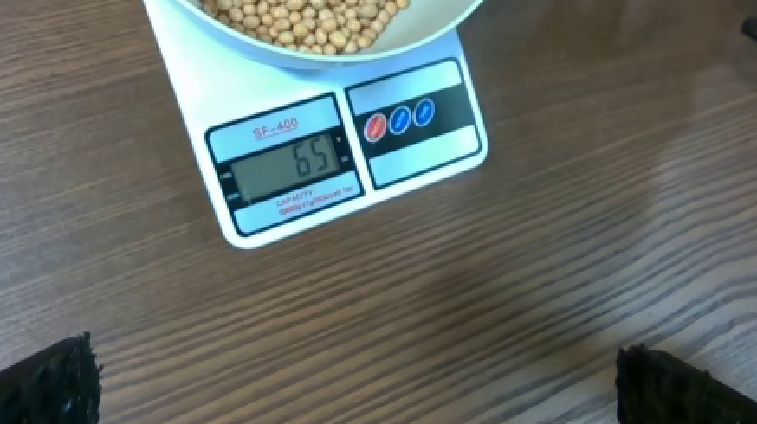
| the display at x=298, y=163 width (real) (mm) | 22 |
| longest side of the display at x=298, y=163 (mm) | 51 |
| the display at x=298, y=163 distance from viewpoint (mm) | 283 |
